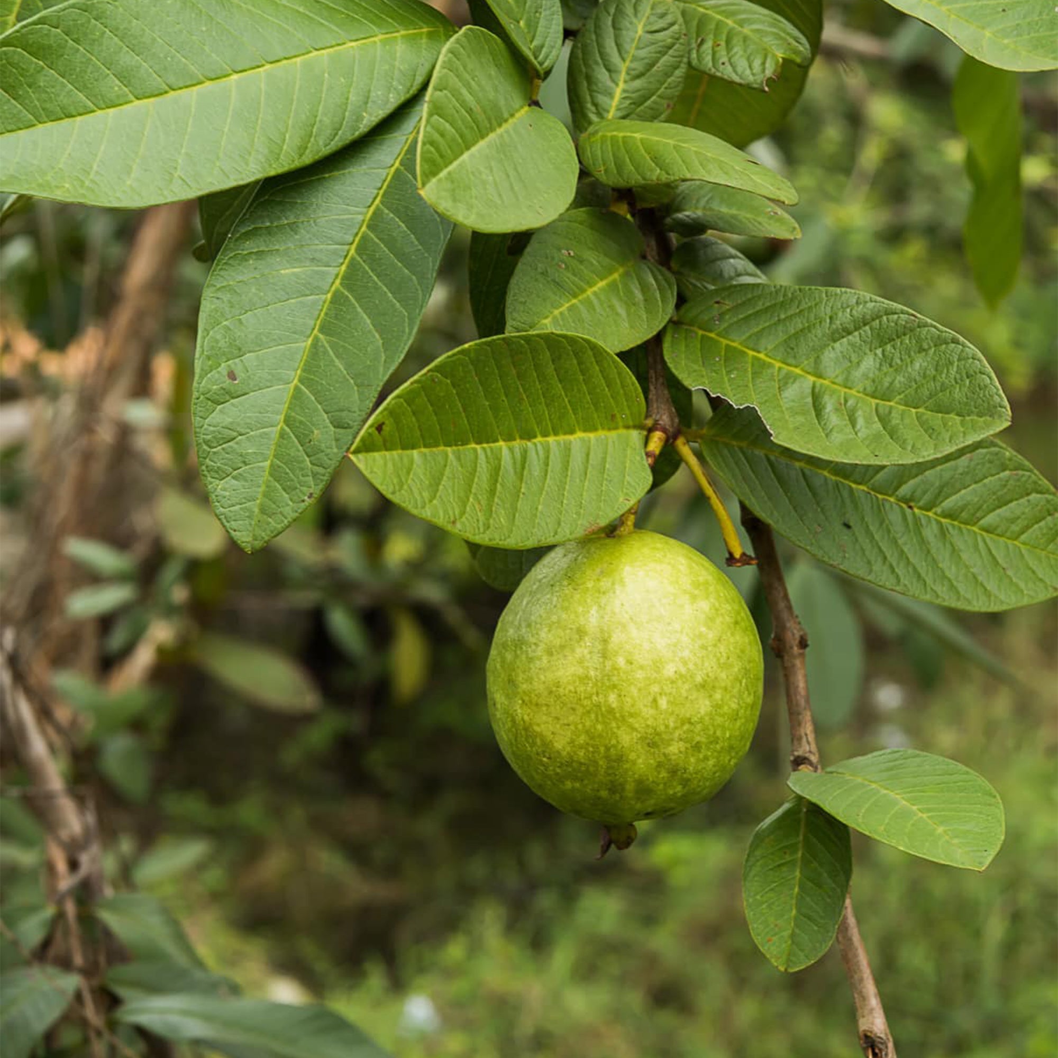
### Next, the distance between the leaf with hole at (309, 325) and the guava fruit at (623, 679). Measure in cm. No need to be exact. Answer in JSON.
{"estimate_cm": 11}

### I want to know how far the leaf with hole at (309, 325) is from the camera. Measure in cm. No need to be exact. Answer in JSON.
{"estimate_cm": 40}

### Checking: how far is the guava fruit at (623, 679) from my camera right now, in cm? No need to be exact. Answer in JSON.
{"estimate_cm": 40}

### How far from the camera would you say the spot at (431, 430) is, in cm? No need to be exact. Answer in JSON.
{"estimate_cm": 37}

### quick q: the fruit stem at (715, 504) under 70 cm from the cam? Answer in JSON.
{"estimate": true}

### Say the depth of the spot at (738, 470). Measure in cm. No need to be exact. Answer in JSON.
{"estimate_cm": 43}

